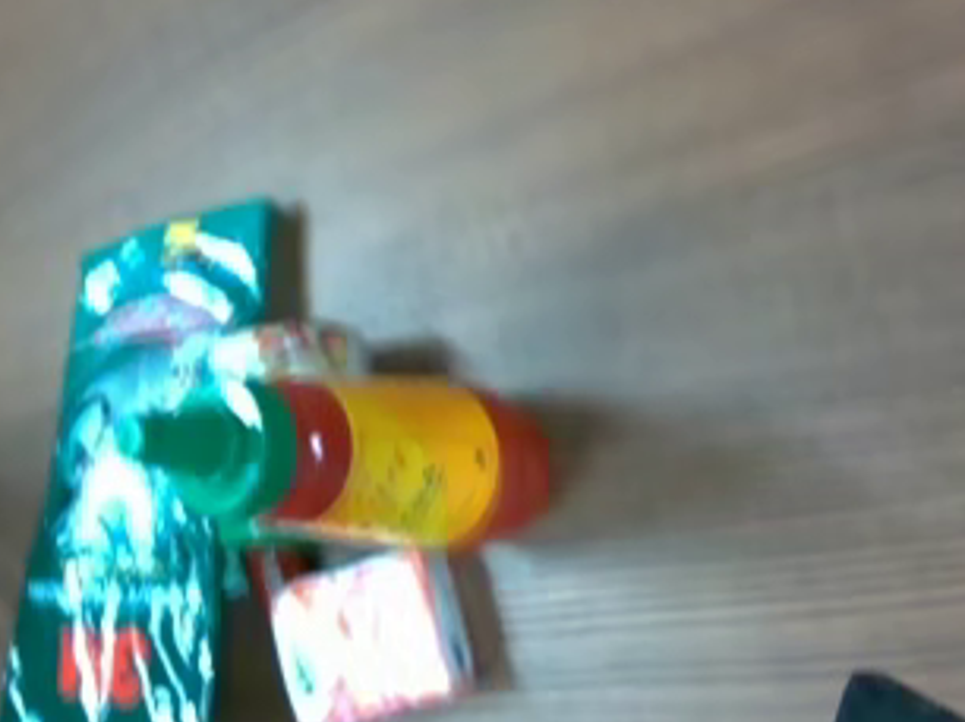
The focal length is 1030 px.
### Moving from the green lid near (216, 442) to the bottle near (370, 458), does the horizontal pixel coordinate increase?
Yes.

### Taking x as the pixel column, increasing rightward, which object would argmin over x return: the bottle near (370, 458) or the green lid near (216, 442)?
The green lid.

